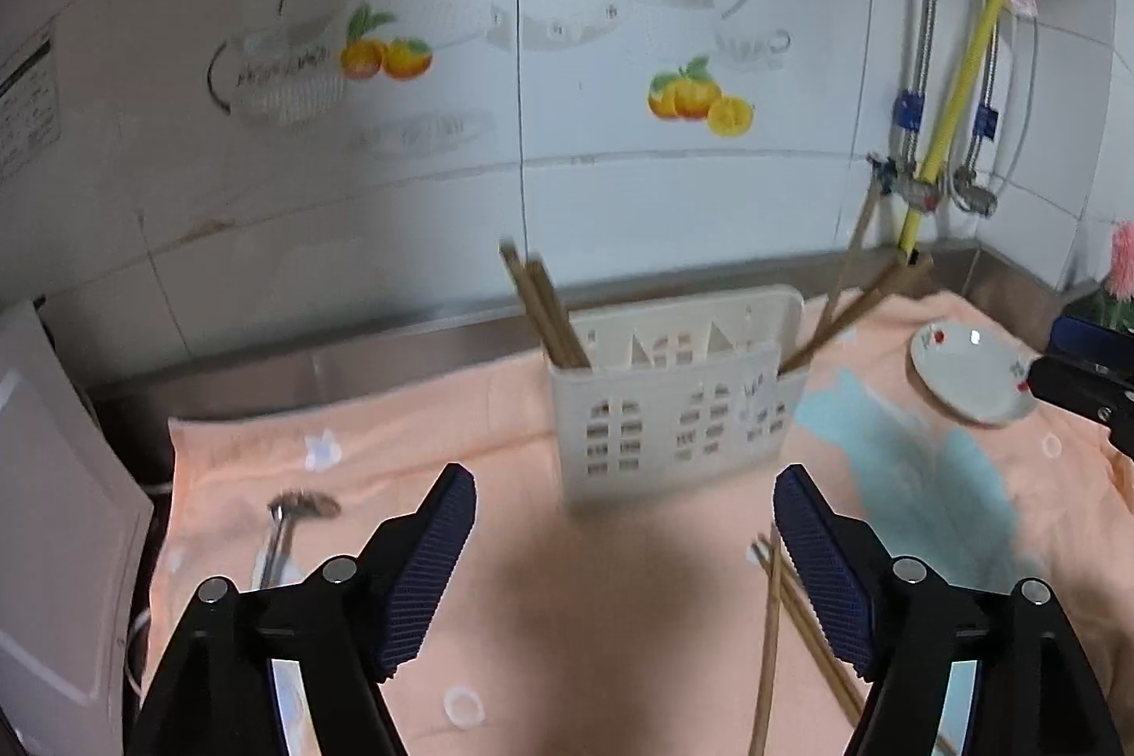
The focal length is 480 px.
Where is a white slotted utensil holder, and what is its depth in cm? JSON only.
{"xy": [675, 403], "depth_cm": 30.6}
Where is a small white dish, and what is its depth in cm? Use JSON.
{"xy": [972, 378], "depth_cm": 48.3}
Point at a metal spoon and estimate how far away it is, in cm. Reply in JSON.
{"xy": [276, 536], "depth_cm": 28.5}
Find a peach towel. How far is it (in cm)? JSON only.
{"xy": [541, 622], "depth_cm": 28.1}
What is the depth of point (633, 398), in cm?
29.4
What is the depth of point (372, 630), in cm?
6.2
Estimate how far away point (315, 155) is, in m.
0.276
